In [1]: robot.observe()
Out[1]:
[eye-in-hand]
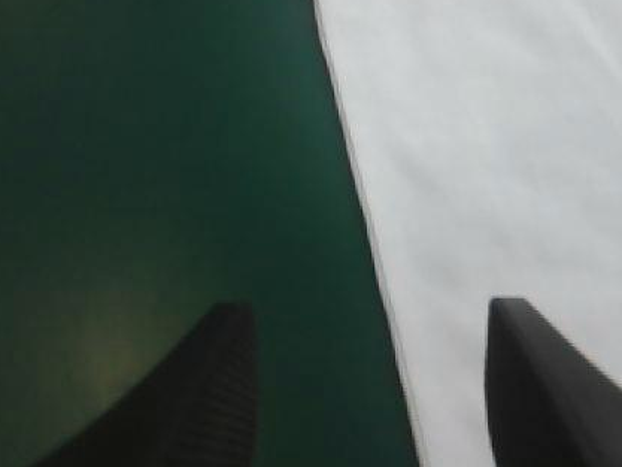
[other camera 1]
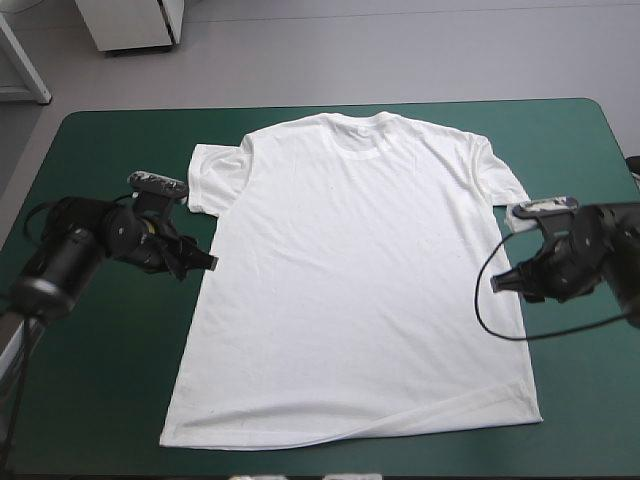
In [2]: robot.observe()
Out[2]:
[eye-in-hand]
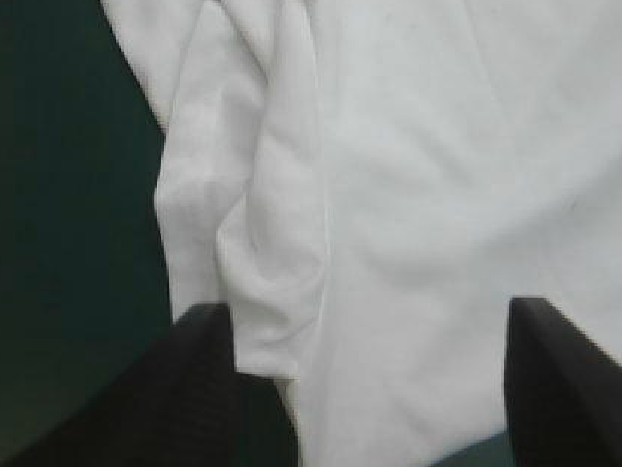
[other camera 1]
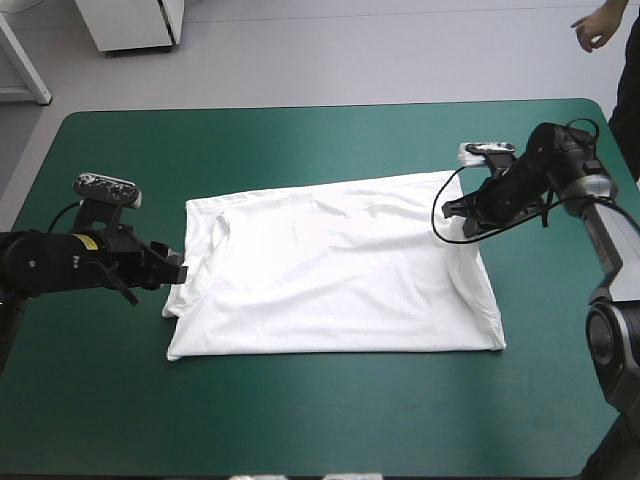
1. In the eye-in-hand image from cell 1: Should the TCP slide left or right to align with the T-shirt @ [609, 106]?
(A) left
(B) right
B
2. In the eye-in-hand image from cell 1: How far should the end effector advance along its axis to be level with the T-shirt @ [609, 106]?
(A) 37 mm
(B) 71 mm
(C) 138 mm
C
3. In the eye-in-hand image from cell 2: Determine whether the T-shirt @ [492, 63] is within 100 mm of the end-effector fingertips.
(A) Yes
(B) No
B
